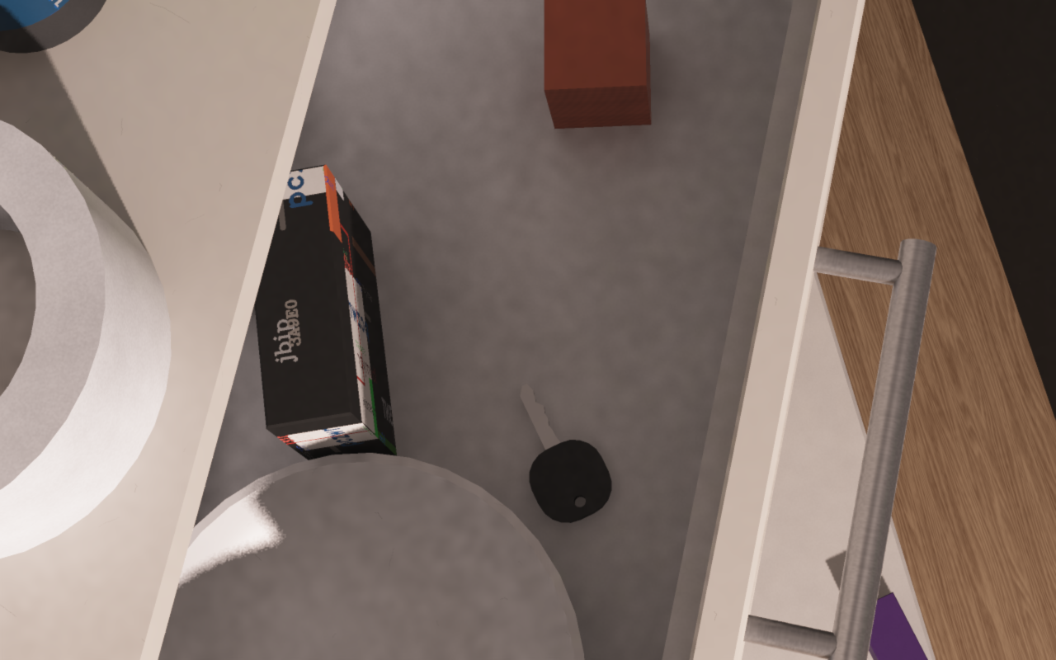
real distance the box at (322, 326) to point (830, 240): 140 centimeters
the key at (565, 470) z-depth: 55 centimeters
camera range to point (930, 630): 172 centimeters
